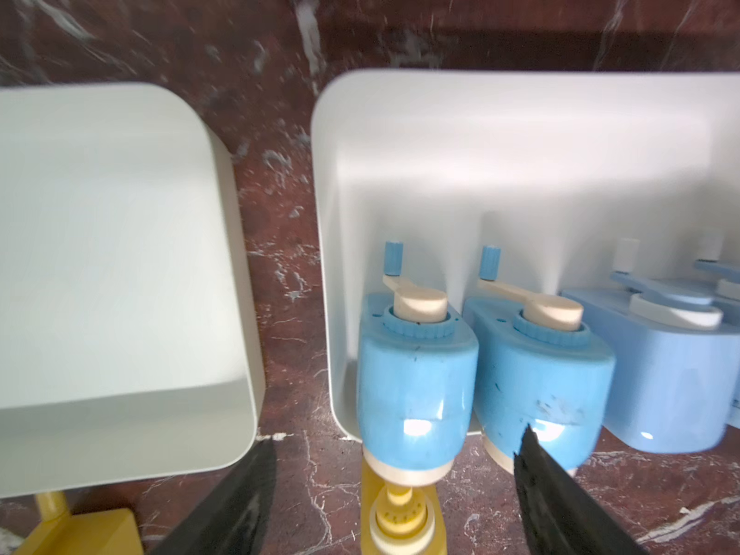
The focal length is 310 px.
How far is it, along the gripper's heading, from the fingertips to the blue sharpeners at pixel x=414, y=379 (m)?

To be level with the blue sharpeners at pixel x=414, y=379, the gripper must still advance 0.033 metres.

